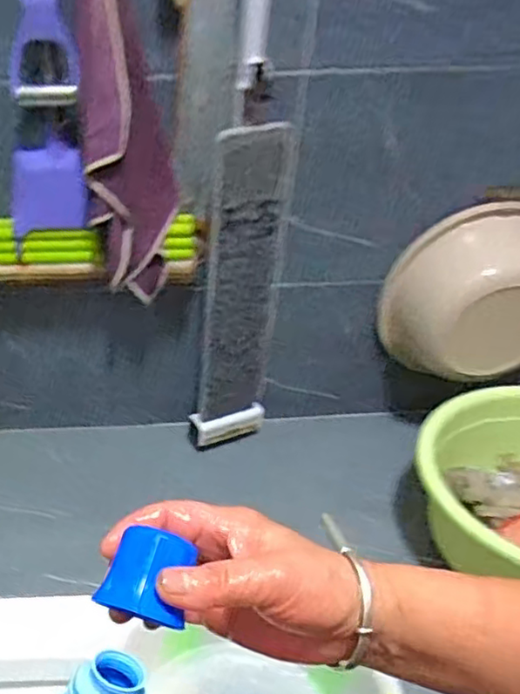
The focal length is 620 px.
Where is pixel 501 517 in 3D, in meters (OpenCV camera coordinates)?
(0.338, 0.253, 0.933)

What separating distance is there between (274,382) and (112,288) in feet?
1.213

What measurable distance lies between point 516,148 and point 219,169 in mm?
498

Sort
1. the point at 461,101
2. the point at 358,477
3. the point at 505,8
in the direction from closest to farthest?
the point at 505,8 → the point at 461,101 → the point at 358,477

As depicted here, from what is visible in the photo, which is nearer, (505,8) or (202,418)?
(505,8)

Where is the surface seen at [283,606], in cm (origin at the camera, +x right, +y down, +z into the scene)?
(1.1, 11.9, 27.2)

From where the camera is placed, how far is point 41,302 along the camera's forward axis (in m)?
1.055

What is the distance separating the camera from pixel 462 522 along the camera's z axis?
866 mm

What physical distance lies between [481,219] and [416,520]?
0.468 m

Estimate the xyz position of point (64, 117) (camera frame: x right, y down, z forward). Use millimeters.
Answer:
(-258, -282, 857)

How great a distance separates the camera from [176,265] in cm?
99.1

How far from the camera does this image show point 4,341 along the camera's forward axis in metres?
1.083

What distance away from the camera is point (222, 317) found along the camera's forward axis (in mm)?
1061

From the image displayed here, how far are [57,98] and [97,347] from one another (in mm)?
422

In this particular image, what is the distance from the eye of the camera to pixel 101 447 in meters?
1.166

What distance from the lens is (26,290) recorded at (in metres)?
1.036

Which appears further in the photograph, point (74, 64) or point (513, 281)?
point (513, 281)

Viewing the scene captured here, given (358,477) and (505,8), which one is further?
(358,477)

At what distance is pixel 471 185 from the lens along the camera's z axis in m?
1.200

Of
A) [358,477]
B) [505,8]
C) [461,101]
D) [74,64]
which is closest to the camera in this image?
[74,64]

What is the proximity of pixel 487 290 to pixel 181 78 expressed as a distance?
1.788 ft

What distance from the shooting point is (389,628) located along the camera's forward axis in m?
0.295

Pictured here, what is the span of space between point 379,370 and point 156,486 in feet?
1.585
